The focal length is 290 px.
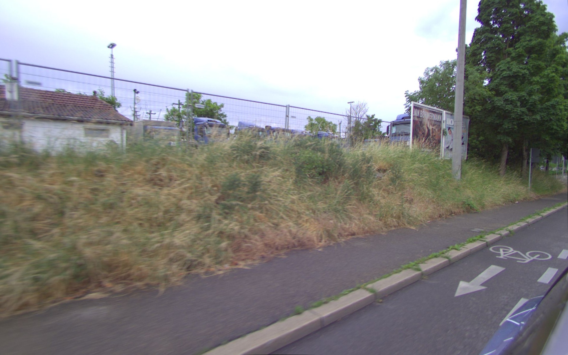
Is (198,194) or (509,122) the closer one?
(198,194)

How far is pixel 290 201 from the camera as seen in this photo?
656 centimetres

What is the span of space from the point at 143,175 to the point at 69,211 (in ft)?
4.12

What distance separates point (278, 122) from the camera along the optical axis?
32.7ft

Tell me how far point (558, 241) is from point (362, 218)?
14.8 feet

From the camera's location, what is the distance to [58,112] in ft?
53.9

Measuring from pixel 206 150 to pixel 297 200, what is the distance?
2399 mm

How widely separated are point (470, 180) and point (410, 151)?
304 centimetres

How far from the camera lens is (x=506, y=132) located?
19.4 metres

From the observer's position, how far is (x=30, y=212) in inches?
155

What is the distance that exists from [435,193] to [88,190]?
9.73 m

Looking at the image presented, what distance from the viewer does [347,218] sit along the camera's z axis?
6547 mm

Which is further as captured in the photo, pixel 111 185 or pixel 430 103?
pixel 430 103

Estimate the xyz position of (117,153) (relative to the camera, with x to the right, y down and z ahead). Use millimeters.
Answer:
(-3268, -402, 5914)

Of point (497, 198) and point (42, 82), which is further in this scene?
point (497, 198)

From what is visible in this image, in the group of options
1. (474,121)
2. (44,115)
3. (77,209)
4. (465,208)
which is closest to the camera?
(77,209)

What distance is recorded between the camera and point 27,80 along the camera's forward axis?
582cm

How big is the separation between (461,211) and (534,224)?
1951mm

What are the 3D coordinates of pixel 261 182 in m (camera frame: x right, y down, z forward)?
(-0.40, 0.17, 6.26)

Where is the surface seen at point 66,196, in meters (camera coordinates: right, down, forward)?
(-3.25, 0.33, 4.47)

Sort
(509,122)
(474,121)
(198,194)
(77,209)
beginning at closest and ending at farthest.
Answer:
(77,209) → (198,194) → (509,122) → (474,121)

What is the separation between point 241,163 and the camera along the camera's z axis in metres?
8.12

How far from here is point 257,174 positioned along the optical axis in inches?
249
